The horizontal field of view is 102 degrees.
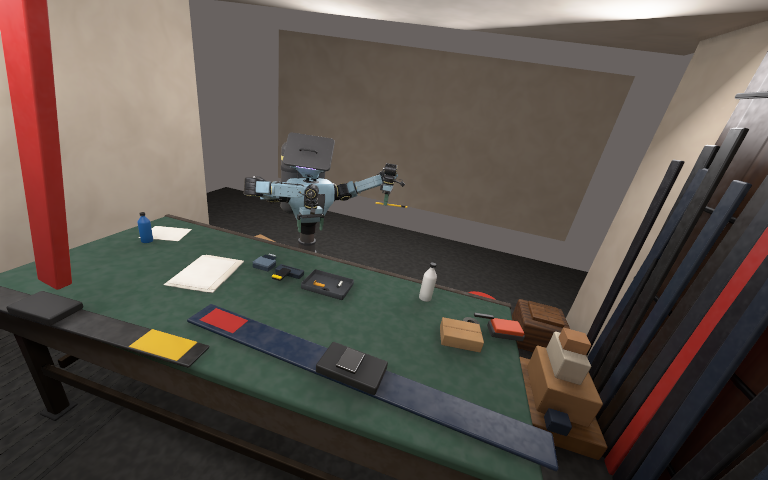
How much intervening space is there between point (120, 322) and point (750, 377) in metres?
2.64

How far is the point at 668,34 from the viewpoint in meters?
2.17

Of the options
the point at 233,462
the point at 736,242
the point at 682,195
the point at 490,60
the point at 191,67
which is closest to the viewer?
the point at 736,242

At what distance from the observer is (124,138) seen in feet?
8.94

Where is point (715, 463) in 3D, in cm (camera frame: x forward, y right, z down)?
(126.9, 134.4, 90.6)

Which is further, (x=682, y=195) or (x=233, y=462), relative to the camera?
(x=682, y=195)

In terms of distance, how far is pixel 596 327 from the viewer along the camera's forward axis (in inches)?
92.80

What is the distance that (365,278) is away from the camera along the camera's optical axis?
72.18 inches

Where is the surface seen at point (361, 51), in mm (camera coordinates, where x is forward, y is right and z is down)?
(5189, -373, -3124)

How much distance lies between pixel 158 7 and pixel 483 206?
495.1cm

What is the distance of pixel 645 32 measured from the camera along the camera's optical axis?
221.0 centimetres

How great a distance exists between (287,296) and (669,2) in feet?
8.35

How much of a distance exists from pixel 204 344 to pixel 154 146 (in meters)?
2.69

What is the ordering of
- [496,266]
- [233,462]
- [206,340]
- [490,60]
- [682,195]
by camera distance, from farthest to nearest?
[490,60] > [496,266] > [682,195] > [233,462] > [206,340]

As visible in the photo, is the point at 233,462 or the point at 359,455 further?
the point at 233,462

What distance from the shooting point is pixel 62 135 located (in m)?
2.30

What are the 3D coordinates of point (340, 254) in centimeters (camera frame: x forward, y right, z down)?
(384.9, -53.5, 17.8)

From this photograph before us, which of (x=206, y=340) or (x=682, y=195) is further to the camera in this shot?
(x=682, y=195)

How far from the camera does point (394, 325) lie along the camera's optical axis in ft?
4.89

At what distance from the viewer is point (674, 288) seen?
66.98 inches

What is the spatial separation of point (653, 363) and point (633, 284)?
1.746 ft

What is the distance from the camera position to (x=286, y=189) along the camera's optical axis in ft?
5.18

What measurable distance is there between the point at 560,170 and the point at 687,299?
13.150 feet
